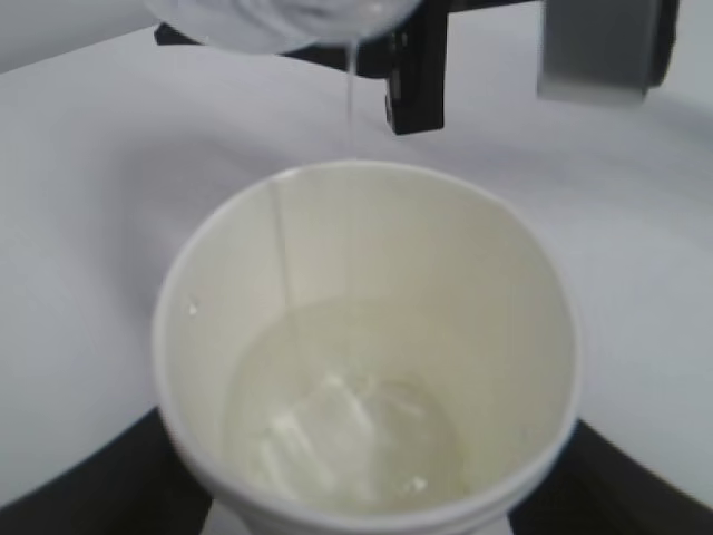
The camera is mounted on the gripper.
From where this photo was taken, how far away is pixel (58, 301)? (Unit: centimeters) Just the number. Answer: 22.0
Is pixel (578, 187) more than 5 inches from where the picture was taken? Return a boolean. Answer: True
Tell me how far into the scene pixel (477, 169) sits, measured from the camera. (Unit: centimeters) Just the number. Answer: 29.8
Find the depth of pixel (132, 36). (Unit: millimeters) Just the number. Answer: 406
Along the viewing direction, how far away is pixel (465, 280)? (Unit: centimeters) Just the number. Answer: 12.4
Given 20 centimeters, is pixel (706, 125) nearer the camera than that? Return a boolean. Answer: False
